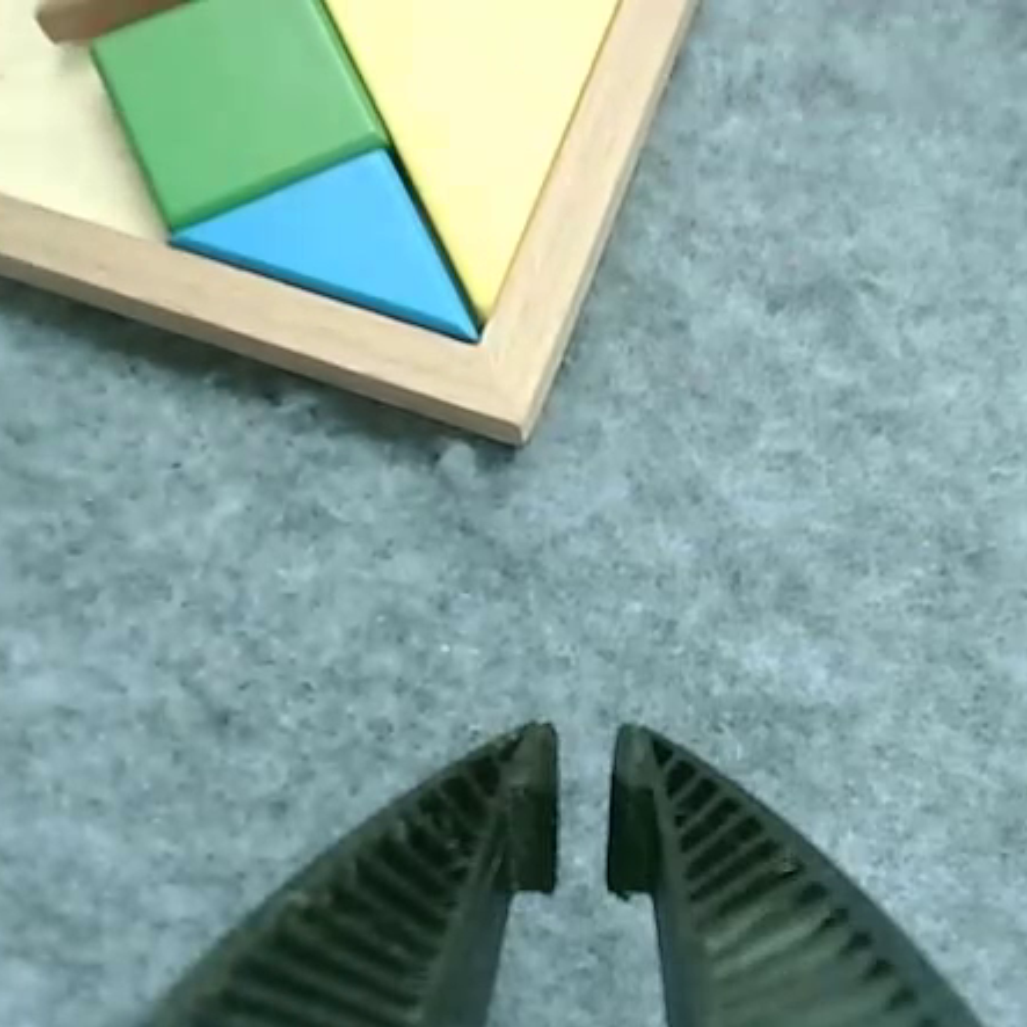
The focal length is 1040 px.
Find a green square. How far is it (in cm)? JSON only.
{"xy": [239, 93], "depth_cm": 15.4}
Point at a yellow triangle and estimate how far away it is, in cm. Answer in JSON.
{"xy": [476, 82], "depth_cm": 15.8}
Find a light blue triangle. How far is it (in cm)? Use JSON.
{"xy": [344, 232], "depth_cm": 15.0}
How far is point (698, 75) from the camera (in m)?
0.170
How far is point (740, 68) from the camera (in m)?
0.171
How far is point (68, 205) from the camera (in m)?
0.158
